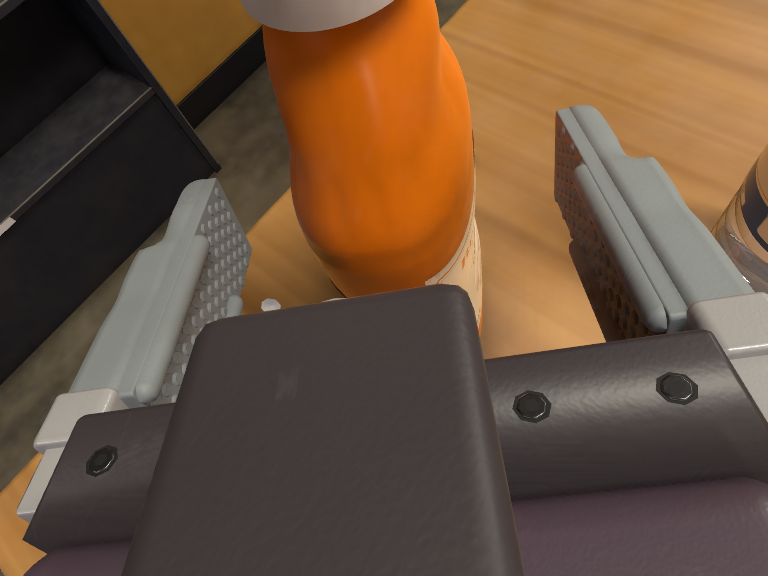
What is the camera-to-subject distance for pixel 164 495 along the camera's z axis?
4.5 cm

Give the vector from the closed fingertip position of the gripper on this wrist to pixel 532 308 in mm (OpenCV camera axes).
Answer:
(71, 40, 103)

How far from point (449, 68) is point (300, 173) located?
0.049 m

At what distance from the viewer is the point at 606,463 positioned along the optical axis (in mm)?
61

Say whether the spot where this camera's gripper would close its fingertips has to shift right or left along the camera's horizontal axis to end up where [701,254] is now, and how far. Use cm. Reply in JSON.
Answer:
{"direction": "right", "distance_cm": 5.4}

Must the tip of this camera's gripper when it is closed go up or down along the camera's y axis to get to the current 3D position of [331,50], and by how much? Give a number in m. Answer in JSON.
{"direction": "up", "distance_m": 0.018}

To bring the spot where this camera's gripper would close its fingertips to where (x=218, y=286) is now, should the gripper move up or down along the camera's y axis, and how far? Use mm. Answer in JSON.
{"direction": "down", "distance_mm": 30}

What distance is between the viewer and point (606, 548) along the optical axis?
0.054 meters

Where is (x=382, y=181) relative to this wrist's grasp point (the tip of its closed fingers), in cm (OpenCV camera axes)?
(-0.2, 0.5, -3.2)

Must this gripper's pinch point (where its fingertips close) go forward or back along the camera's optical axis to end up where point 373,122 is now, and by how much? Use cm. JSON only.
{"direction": "back", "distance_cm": 4.0}

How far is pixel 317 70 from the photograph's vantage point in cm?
11.0

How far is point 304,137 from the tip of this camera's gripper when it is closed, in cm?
4.0

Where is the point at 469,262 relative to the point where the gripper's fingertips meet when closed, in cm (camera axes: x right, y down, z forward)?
(2.9, 2.1, 3.0)

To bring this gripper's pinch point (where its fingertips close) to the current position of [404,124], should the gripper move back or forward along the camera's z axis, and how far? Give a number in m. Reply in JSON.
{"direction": "back", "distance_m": 0.038}

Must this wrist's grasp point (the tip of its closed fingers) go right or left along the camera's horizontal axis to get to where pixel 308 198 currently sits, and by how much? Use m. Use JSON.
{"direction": "left", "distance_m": 0.020}

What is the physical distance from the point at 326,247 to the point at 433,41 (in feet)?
0.182

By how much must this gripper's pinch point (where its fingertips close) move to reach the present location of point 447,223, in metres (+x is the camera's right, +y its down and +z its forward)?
(0.015, 0.013, -0.016)

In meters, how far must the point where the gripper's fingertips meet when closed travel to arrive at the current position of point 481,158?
0.163

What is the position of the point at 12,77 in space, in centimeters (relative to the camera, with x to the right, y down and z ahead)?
(-76.0, -43.1, 108.1)

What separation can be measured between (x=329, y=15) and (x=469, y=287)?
0.120 meters
